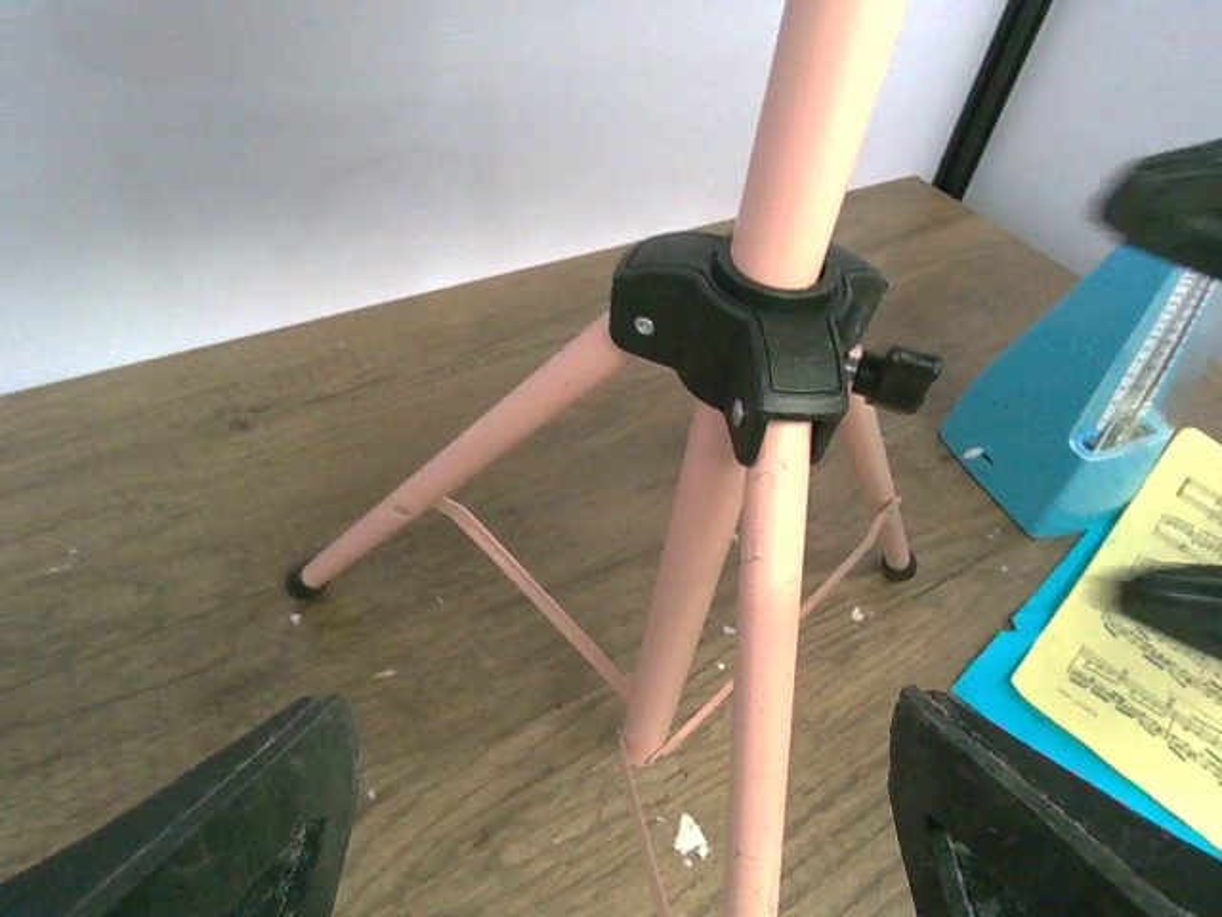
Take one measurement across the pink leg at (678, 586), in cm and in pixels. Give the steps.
Real size ≈ 1.9 cm
Endpoints: (657, 582), (713, 595)
Size in the image = √((713 − 657)² + (595 − 582)²) = 57 px
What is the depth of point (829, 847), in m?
0.34
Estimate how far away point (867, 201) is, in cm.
77.6
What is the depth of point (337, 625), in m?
0.39
